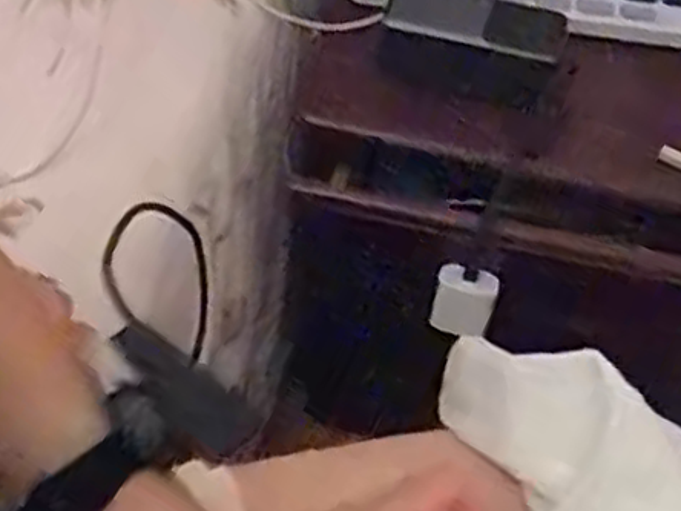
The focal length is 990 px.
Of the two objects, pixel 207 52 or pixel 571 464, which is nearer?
pixel 571 464

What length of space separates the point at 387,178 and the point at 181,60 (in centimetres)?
17.4

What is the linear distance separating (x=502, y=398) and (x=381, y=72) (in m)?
0.300

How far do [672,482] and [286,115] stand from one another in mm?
412

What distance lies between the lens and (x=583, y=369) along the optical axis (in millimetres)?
498

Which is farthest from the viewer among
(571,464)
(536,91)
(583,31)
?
(583,31)

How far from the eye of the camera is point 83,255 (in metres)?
0.656

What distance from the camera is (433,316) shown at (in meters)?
0.739

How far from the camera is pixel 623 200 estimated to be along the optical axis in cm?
70.1

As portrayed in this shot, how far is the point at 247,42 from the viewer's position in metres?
0.760

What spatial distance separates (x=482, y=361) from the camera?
0.544 m

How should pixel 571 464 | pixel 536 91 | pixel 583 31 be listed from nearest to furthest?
pixel 571 464
pixel 536 91
pixel 583 31

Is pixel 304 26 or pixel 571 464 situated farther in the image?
pixel 304 26

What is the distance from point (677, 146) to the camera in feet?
2.320

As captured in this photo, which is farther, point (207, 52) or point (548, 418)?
point (207, 52)

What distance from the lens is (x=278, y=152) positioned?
74.8cm

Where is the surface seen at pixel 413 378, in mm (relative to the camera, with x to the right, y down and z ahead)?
(56, 94, 753)

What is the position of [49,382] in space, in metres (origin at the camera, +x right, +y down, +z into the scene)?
(-0.121, 0.053, 0.416)

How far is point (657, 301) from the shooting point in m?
0.699

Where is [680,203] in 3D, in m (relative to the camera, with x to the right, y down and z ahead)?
(0.245, -0.038, 0.702)

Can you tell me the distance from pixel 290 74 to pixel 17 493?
0.433 meters

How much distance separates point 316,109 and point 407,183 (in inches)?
3.61

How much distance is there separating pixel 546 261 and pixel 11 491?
1.393 ft
